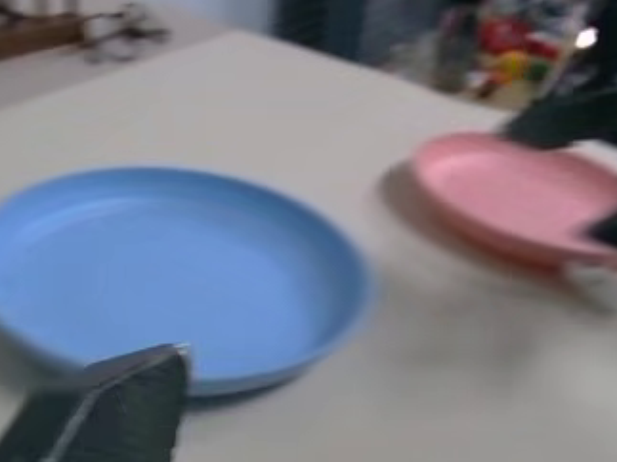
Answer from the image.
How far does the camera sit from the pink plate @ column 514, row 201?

about 54.8 centimetres

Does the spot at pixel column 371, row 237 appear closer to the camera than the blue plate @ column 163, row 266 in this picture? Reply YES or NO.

NO

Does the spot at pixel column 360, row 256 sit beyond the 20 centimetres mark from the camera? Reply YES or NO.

YES

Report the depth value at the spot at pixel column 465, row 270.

about 45.5 centimetres

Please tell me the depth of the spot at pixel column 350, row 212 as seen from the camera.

about 49.7 centimetres

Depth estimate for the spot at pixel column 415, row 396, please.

about 34.2 centimetres

